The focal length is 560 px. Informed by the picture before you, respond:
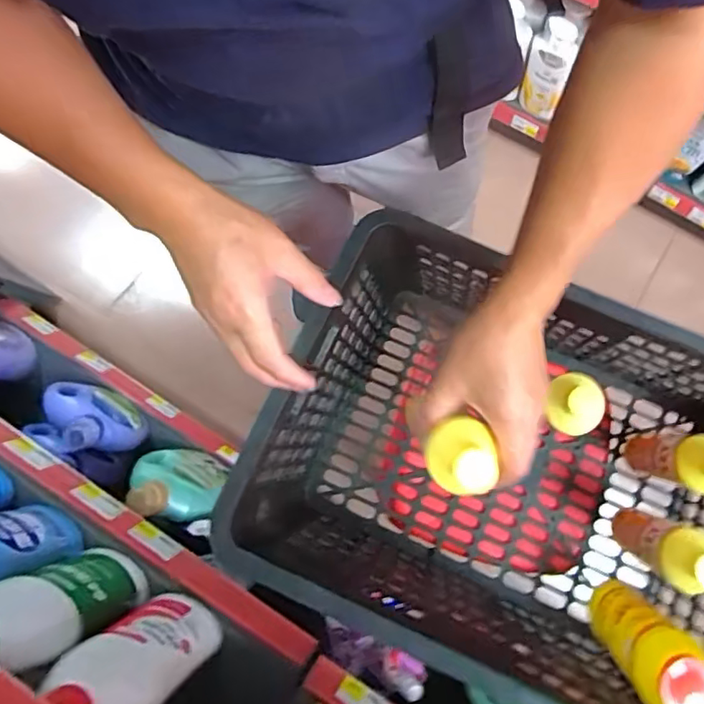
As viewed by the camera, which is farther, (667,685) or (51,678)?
(51,678)

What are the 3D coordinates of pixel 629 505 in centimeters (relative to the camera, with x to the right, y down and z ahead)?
(35.9, 19.1, 69.7)

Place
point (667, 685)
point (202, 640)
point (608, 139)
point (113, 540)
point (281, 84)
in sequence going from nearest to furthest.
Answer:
point (608, 139) → point (281, 84) → point (667, 685) → point (202, 640) → point (113, 540)

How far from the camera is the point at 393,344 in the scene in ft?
2.525

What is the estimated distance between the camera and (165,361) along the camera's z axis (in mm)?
1271

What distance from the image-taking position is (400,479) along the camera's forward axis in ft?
2.464

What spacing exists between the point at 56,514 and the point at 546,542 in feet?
1.888

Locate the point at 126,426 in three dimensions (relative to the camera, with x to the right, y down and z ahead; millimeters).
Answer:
(-353, 107, 1038)

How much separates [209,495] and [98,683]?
0.403 metres

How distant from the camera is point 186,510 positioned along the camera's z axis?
2.989 ft

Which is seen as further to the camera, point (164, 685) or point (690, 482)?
point (164, 685)

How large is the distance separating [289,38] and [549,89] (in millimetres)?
861

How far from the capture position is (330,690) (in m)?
0.679

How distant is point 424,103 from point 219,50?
0.614 feet

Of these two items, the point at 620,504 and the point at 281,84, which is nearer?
the point at 281,84

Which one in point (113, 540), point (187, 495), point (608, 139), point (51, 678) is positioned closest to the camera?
point (608, 139)

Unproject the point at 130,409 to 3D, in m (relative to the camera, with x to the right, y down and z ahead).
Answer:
(-0.362, 0.082, 1.078)

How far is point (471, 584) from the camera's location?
70.8cm

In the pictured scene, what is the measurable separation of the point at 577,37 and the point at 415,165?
604mm

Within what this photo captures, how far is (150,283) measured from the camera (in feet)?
4.520

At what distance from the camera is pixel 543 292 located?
1.181 feet

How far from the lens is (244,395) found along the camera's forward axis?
4.216 ft

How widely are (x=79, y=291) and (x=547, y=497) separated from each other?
1.133 m
